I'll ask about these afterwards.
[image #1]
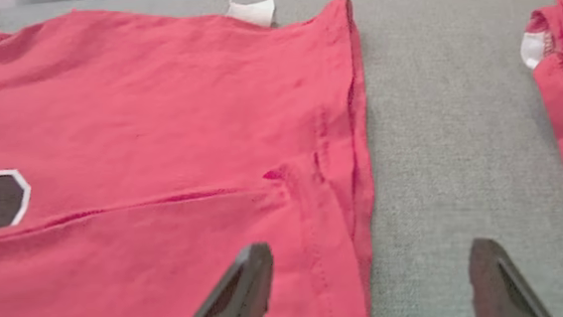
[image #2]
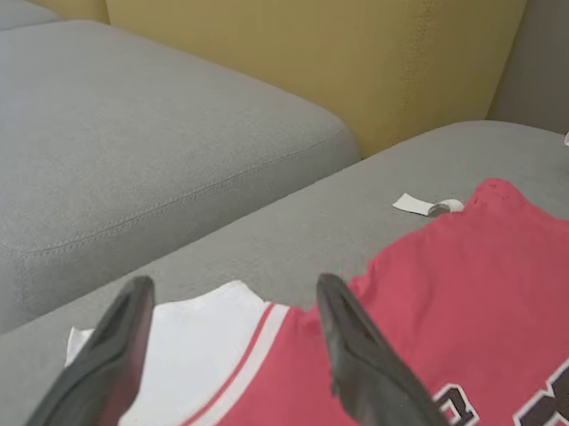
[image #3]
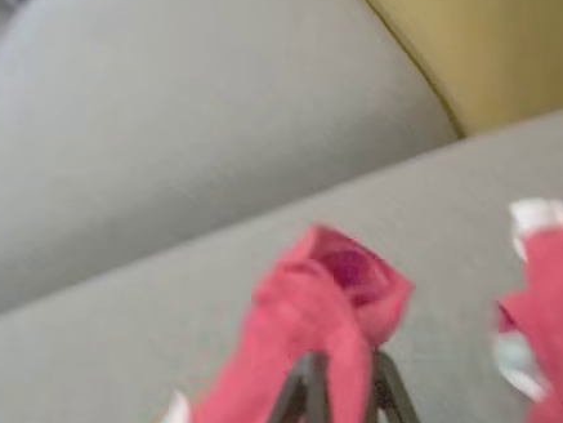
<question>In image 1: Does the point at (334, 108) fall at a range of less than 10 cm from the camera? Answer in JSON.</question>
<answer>{"estimate": false}</answer>
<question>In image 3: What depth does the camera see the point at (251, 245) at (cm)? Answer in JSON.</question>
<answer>{"estimate_cm": 33.0}</answer>
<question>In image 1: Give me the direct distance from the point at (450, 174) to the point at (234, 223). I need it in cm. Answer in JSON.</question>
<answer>{"estimate_cm": 9.4}</answer>
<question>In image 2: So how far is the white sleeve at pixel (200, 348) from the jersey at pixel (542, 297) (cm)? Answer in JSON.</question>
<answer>{"estimate_cm": 23.2}</answer>
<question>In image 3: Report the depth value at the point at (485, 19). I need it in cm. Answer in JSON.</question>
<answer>{"estimate_cm": 43.9}</answer>
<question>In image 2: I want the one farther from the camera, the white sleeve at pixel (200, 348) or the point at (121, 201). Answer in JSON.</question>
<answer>{"estimate": "point at (121, 201)"}</answer>
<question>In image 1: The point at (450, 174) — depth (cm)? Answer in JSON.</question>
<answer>{"estimate_cm": 20.5}</answer>
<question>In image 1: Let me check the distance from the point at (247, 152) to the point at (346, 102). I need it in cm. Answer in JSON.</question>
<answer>{"estimate_cm": 5.0}</answer>
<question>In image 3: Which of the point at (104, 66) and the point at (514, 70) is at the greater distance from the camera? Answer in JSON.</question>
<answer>{"estimate": "point at (104, 66)"}</answer>
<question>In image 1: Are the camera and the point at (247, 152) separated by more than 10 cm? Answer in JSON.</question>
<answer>{"estimate": true}</answer>
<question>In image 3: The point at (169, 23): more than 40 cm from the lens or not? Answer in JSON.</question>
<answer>{"estimate": true}</answer>
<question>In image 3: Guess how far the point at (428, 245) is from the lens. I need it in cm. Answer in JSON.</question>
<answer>{"estimate_cm": 27.2}</answer>
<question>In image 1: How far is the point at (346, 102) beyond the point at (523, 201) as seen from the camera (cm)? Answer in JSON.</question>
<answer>{"estimate_cm": 4.1}</answer>
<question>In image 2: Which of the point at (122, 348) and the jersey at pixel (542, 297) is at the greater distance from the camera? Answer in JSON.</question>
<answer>{"estimate": "jersey at pixel (542, 297)"}</answer>
